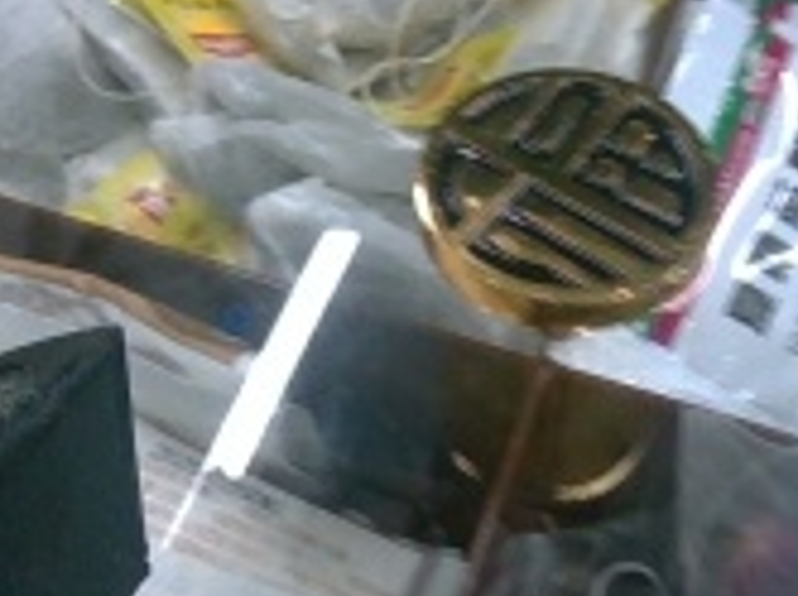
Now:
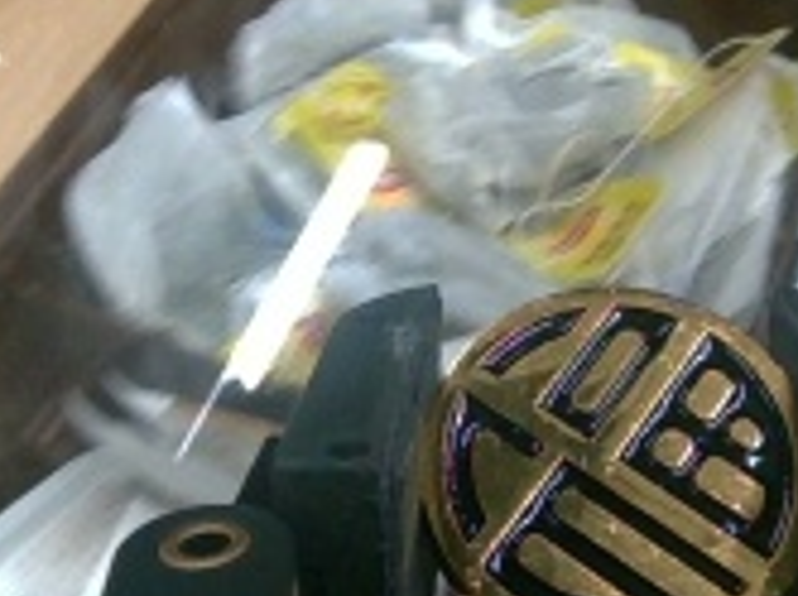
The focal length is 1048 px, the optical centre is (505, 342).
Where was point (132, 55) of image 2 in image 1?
out of view
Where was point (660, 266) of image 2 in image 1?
hidden
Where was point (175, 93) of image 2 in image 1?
out of view
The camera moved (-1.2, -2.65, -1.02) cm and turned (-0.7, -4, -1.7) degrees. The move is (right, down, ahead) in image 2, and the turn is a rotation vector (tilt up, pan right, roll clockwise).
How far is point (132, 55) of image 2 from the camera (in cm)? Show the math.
Match in image 1: out of view, so can't triangulate
Estimated depth ~ 19.4 cm
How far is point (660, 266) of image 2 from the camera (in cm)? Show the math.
Match in image 1: hidden, so can't triangulate
Estimated depth ~ 18.2 cm
